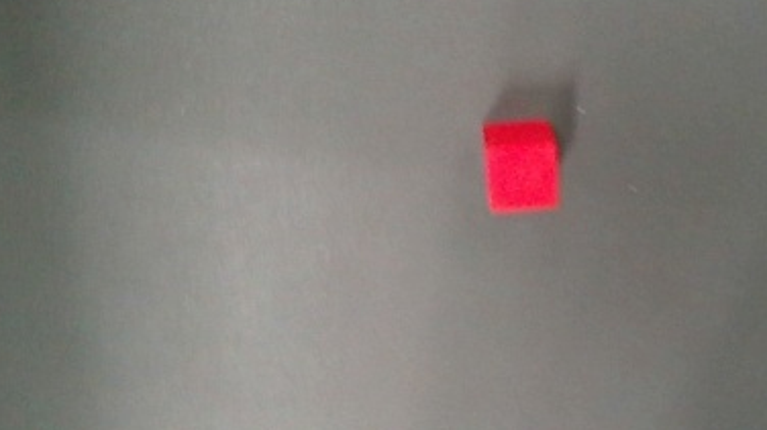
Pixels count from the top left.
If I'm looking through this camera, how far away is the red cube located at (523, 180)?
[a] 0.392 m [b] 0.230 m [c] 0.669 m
[a]

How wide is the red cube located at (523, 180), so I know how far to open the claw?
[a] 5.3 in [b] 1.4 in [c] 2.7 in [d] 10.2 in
[b]

